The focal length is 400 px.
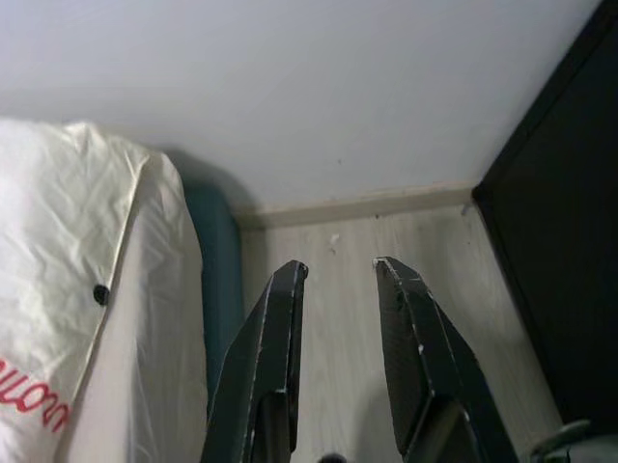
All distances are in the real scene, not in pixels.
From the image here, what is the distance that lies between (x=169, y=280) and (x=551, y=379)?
0.58 meters

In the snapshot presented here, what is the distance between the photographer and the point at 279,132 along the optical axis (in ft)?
1.89

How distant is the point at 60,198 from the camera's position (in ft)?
1.23

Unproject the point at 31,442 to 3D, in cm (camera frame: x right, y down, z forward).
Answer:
(-21.4, 16.5, 29.9)

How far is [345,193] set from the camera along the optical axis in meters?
0.75

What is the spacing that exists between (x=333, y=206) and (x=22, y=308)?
1.785ft

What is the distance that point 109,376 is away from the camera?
35.0 cm

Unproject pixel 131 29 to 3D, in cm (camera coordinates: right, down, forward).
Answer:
(-18.7, -20.6, 40.6)

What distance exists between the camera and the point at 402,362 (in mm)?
82

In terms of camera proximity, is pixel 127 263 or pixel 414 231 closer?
pixel 127 263

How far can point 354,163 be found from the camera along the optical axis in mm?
666

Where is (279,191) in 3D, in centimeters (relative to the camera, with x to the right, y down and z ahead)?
(-5.9, -6.6, 72.0)

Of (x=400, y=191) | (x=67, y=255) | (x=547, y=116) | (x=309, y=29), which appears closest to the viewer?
(x=67, y=255)

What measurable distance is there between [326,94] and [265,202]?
0.29m

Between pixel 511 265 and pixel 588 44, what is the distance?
14.30 inches

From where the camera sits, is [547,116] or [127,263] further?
[547,116]

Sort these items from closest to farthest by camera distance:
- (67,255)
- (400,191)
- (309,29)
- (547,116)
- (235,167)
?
(67,255), (309,29), (547,116), (235,167), (400,191)

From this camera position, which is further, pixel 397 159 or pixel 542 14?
pixel 397 159

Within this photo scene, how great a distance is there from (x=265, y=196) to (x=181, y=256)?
284 mm

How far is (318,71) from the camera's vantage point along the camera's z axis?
1.581ft

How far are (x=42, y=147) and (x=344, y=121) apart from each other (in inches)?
14.55

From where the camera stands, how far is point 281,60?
0.46 meters

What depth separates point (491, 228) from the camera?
0.72 metres
